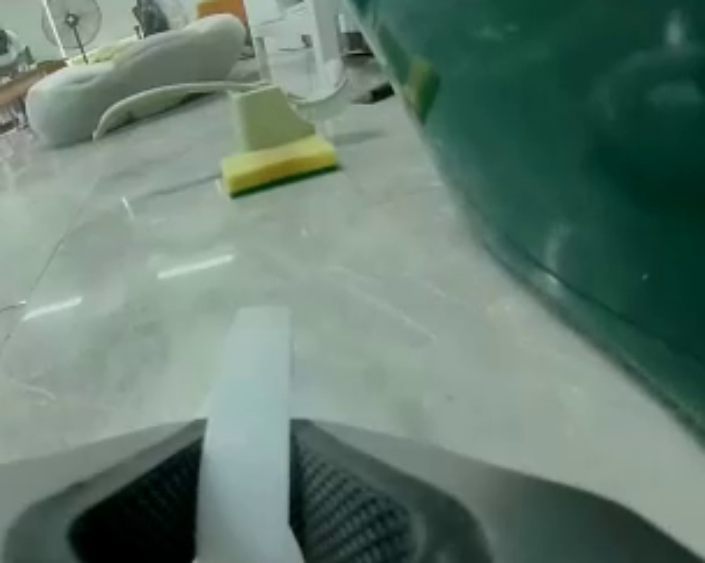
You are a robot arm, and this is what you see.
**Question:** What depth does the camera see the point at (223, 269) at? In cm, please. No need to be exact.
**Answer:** 29 cm.

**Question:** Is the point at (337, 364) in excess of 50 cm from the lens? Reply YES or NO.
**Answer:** NO.

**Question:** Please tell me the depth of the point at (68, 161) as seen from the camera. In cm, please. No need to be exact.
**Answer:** 70 cm.

